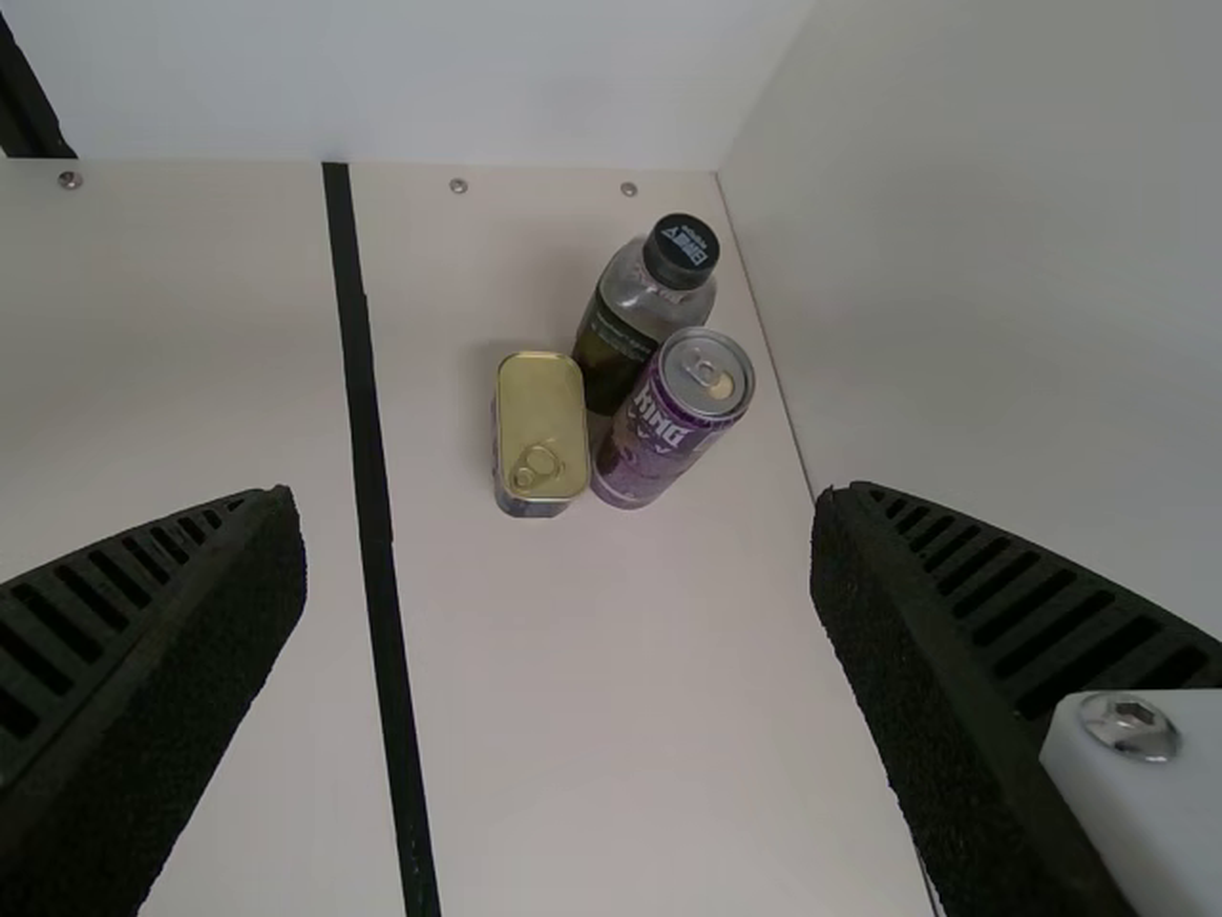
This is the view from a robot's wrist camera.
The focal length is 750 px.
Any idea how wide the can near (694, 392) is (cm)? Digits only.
5.1
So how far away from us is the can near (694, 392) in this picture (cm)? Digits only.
38.8
